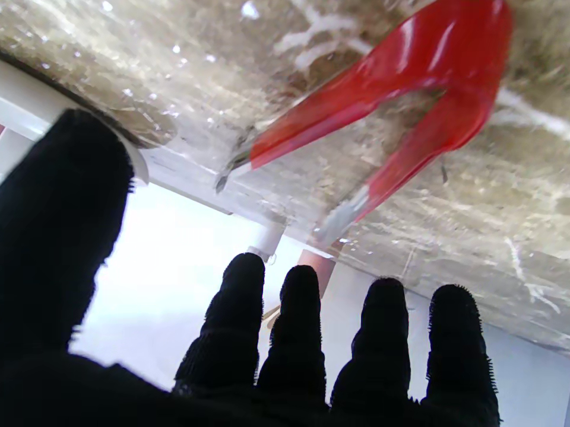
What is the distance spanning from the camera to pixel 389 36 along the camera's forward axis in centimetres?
9.2

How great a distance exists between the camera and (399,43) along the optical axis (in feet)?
0.29

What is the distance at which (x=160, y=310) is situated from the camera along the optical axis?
628 mm

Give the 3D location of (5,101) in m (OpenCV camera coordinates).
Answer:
(-0.211, -0.085, 0.236)

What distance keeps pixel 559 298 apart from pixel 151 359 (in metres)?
0.61

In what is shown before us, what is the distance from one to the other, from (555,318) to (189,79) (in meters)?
0.38

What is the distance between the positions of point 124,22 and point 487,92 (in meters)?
0.14

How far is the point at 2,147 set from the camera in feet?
2.27

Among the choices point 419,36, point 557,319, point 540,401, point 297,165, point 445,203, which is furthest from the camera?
point 540,401

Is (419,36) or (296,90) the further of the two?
(296,90)

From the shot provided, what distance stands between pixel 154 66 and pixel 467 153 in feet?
0.51

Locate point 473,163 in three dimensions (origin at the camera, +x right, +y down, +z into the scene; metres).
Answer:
(0.075, -0.020, 0.133)

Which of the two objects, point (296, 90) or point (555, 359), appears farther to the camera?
point (555, 359)

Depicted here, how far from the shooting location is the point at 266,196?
34.4 centimetres

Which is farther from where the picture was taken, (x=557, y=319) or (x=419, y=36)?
(x=557, y=319)

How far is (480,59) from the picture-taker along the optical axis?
0.262ft

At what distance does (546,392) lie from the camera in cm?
62.6

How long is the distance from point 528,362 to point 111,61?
823 mm

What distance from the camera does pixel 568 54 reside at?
0.08 metres

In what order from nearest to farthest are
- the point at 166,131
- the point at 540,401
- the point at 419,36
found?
the point at 419,36 → the point at 166,131 → the point at 540,401

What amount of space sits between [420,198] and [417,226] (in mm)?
51

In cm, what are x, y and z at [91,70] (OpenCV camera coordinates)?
(-12.7, -9.4, 20.9)

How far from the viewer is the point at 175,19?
125mm
